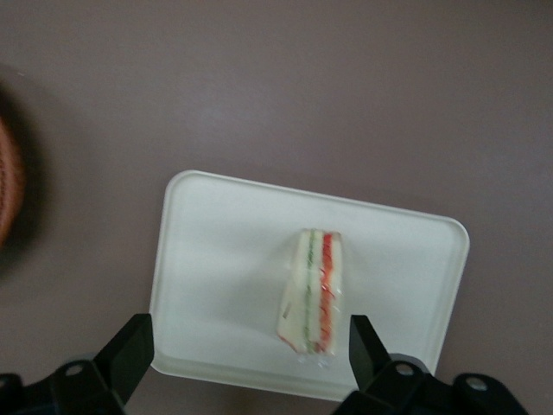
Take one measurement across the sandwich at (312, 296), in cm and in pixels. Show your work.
Real size ≈ 14.5 cm
Edges: (303, 354), (323, 231)
Apparent size = √((323 - 303)² + (354 - 231)²) = 125 px
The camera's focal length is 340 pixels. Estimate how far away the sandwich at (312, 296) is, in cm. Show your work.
Depth = focal length · real size / apparent size = 340 · 14.5 / 125 = 39.4 cm
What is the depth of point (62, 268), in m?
0.418
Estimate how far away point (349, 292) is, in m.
0.429
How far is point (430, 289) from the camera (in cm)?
43.0
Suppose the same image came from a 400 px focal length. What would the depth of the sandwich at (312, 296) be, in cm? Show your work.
Depth = focal length · real size / apparent size = 400 · 14.5 / 125 = 46.4 cm
